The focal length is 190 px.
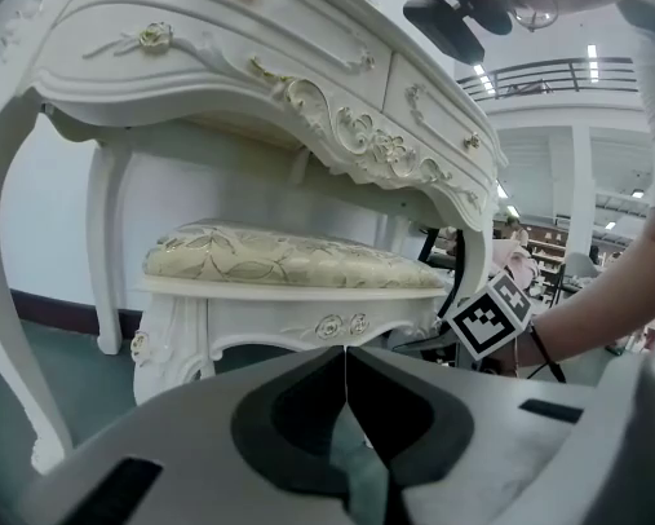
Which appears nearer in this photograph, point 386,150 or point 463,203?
point 386,150

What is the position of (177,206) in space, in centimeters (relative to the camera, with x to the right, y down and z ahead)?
(-32.8, -11.8, 36.7)

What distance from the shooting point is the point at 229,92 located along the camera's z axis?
123mm

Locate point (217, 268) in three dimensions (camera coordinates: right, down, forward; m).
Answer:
(-0.080, 0.005, 0.136)

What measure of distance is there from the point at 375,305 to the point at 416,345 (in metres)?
0.12

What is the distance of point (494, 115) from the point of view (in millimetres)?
1860

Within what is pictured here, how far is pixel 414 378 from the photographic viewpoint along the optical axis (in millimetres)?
70

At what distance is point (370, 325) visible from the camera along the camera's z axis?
21.4 cm

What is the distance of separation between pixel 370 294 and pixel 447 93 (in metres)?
0.36

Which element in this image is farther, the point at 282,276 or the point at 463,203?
the point at 463,203

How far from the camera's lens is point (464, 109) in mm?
254

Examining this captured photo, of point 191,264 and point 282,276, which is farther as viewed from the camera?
point 282,276

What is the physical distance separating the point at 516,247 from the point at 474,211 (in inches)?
12.84

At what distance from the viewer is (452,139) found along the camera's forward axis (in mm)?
264

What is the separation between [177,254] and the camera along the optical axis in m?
0.12

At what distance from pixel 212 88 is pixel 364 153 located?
163 mm

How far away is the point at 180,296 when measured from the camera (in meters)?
0.12
